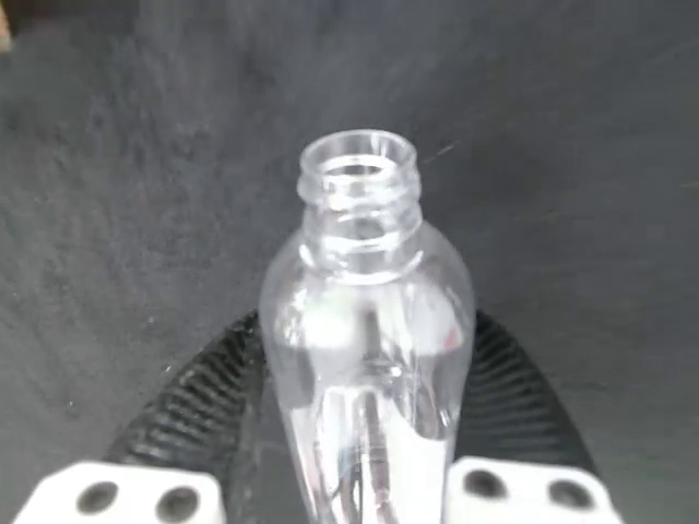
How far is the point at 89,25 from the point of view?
0.373 ft

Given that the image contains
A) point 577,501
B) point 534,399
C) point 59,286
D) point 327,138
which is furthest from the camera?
point 59,286

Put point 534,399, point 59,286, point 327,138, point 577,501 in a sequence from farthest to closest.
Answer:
1. point 59,286
2. point 327,138
3. point 534,399
4. point 577,501

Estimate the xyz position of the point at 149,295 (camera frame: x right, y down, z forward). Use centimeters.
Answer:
(-6.2, 1.2, 15.8)

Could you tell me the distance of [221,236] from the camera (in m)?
0.141

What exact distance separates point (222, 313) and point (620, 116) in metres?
0.121

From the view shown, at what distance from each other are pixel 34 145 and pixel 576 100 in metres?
0.136

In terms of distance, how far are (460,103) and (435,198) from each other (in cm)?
2.4

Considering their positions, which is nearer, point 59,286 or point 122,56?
point 122,56

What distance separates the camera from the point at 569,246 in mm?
129

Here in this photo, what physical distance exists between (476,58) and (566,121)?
25 mm

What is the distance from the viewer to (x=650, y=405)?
0.510 feet

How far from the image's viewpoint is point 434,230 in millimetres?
127

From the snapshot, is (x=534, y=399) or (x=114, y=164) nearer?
(x=534, y=399)

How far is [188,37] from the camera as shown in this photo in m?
0.112

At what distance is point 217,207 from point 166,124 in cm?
2.5

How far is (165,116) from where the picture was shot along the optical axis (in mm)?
124

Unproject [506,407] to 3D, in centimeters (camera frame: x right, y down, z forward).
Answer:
(3.1, 2.8, 9.4)

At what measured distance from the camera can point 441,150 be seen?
0.119 meters

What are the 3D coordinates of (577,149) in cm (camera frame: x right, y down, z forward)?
(5.4, -2.5, 11.5)

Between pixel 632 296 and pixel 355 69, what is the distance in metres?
0.095

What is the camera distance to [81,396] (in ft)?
0.632

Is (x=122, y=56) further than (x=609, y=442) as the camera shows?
No
